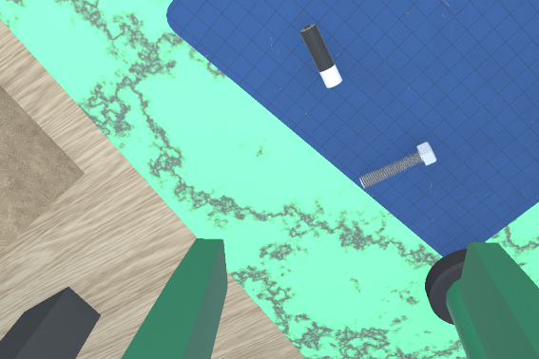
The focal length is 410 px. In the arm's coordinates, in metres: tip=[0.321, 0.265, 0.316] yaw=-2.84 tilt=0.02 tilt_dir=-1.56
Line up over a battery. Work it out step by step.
Battery: pixel (320, 55)
Where the gripper would land: (321, 66)
Gap right in the image: about 0.000 m
Gap up in the image: about 0.009 m
Image right, in the arm's axes = (cos(yaw), sin(yaw)) = (cos(-2.84), sin(-2.84)) = (-0.955, -0.297)
Image up, in the arm's axes = (-sin(yaw), cos(yaw)) = (0.297, -0.955)
Move = gap right * image right + gap up * image up = 0.000 * (-0.955, -0.297) + 0.009 * (0.297, -0.955) = (0.003, -0.009) m
Target = tip + move = (0.321, 0.265) + (0.003, -0.009) = (0.324, 0.256) m
Distance to move = sqrt(0.003^2 + (-0.009)^2) = 0.009 m
Lined up already (within 0.02 m)? 0.009 < 0.02, so yes
